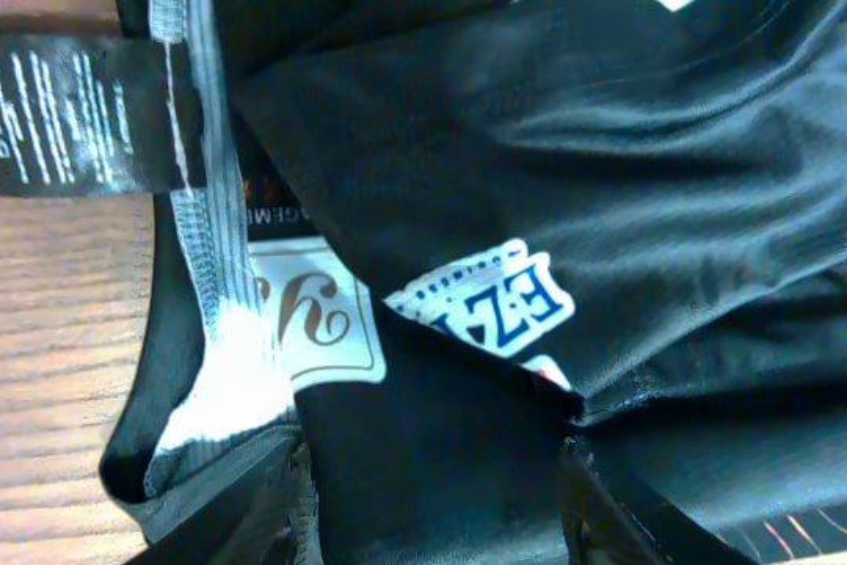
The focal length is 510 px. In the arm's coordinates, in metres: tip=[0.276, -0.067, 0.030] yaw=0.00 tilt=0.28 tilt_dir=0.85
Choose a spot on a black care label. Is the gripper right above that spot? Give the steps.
Black care label: pixel (39, 118)
Going straight down, the gripper lands at: (414, 405)
Gap right in the image ~ -0.073 m
Gap up in the image ~ 0.063 m
Image right, in the arm's axes = (cos(yaw), sin(yaw)) = (cos(0.00), sin(0.00)) = (1.000, 0.000)
Image up, in the arm's axes = (-sin(yaw), cos(yaw)) = (0.000, 1.000)
Move = gap right * image right + gap up * image up = -0.073 * (1.000, 0.000) + 0.063 * (0.000, 1.000) = (-0.073, 0.063) m
Target = tip + move = (0.276, -0.067) + (-0.073, 0.063) = (0.203, -0.004) m
Distance to move = sqrt((-0.073)**2 + 0.063**2) = 0.096 m
Lined up (within 0.02 m)? 0.096 >= 0.02, so no
